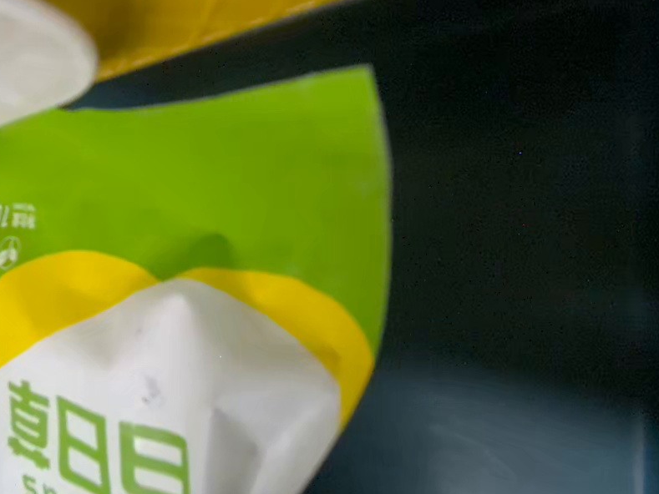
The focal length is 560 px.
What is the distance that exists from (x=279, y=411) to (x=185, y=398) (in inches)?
0.65

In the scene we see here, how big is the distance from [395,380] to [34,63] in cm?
11.9

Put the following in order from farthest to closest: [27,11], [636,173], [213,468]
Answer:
1. [636,173]
2. [213,468]
3. [27,11]

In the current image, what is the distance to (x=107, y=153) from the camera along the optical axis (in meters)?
0.106

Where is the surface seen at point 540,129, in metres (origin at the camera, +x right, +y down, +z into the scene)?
(0.046, -0.024, 0.150)

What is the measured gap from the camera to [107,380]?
100 mm

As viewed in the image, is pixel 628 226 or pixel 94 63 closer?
pixel 94 63

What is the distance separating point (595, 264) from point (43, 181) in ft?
0.408

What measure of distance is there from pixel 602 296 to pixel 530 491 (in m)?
0.047

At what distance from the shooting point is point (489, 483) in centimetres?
15.1

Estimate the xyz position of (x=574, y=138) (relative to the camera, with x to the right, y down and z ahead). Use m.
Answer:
(0.052, -0.022, 0.148)

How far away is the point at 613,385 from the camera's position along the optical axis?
0.145 m

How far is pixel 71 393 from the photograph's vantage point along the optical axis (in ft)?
0.341

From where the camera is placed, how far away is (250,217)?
10.1 cm

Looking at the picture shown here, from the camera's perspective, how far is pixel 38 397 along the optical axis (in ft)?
0.352

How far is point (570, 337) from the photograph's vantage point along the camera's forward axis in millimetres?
147

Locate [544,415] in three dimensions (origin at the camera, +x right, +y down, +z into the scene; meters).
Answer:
(0.049, 0.038, 0.148)

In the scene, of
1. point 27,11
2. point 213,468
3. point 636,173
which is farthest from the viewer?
point 636,173

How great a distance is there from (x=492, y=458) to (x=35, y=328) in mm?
115

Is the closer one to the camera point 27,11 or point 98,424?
point 27,11

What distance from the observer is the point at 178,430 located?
0.093 meters

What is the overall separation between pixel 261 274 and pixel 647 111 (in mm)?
94

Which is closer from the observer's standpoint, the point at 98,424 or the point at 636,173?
the point at 98,424
